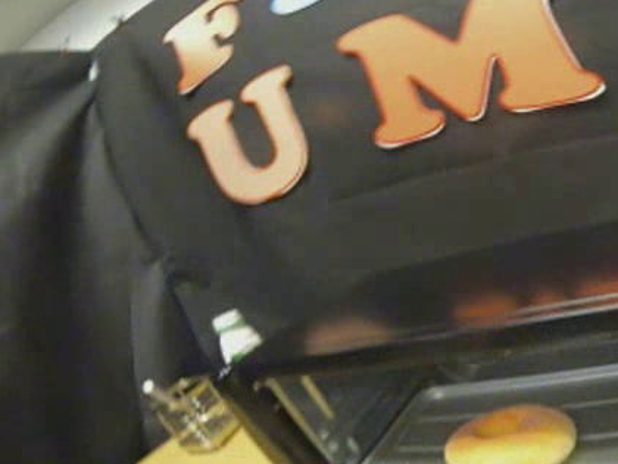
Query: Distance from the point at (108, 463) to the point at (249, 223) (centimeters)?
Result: 64.6
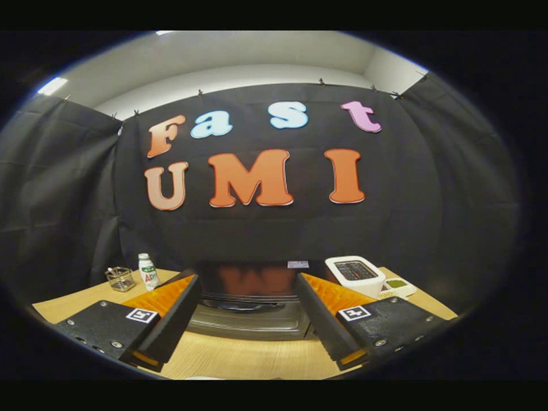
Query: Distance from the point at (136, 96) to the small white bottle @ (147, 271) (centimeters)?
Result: 198.1
